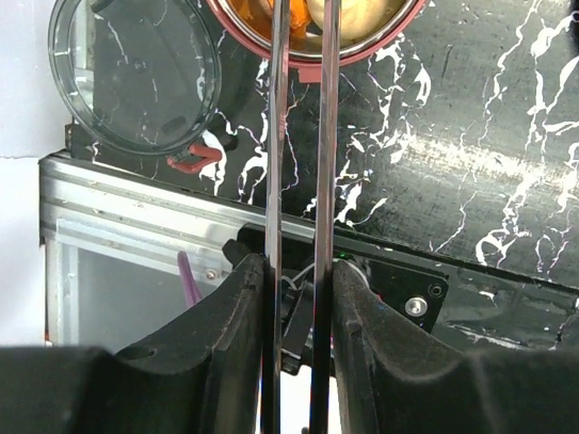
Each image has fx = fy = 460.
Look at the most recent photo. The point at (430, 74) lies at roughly 0.352 metres from the camera.
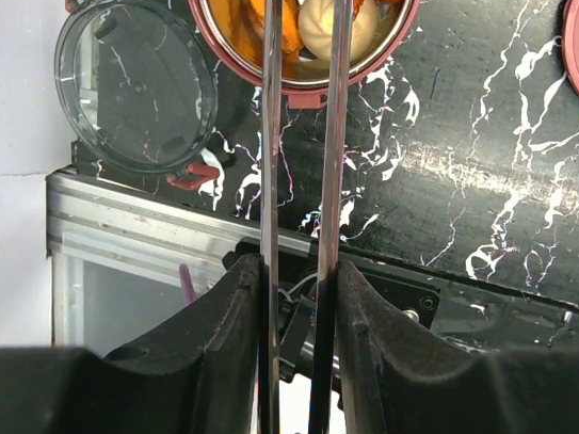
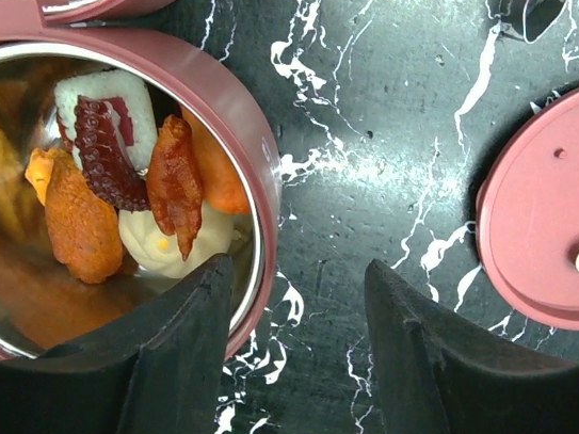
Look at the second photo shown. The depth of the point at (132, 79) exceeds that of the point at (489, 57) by 0.065 metres.
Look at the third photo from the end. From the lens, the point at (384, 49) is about 0.352 metres away.
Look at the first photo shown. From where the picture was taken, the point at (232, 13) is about 0.282 metres away.
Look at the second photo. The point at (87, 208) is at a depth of 0.483 metres.
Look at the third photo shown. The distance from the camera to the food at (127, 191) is 0.192 metres.
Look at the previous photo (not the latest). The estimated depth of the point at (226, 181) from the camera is 0.434 metres.
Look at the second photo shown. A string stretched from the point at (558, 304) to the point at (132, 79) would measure 0.430 metres.
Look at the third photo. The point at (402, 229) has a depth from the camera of 0.261 metres.
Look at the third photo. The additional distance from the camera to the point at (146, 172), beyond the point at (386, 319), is 0.089 metres.
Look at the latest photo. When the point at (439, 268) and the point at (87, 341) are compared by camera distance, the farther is the point at (439, 268).
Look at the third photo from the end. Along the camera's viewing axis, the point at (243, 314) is 0.098 metres out.
